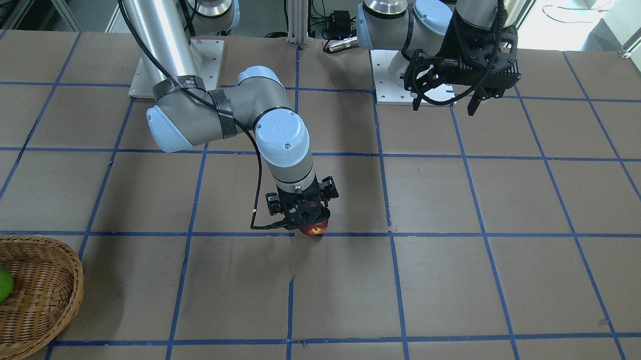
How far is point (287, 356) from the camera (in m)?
0.719
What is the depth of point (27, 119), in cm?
98.8
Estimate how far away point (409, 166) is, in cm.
96.8
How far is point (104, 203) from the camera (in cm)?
87.0
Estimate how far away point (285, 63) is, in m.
1.145
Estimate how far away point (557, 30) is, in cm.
257.2
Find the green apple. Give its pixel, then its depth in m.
(7, 282), 0.717 m
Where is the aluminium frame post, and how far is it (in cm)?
(298, 10), 109.0 cm
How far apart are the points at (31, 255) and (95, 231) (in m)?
0.127
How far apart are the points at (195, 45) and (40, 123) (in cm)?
50.1
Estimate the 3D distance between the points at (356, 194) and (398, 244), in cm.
16.5
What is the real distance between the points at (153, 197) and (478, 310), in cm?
82.2
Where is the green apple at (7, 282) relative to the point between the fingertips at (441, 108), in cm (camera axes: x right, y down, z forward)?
-84.9, 33.1, 13.0
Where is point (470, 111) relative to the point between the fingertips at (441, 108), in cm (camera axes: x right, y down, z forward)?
4.3, 0.8, -1.5
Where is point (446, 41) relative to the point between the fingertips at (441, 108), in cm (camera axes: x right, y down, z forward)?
-3.3, -6.7, -11.3
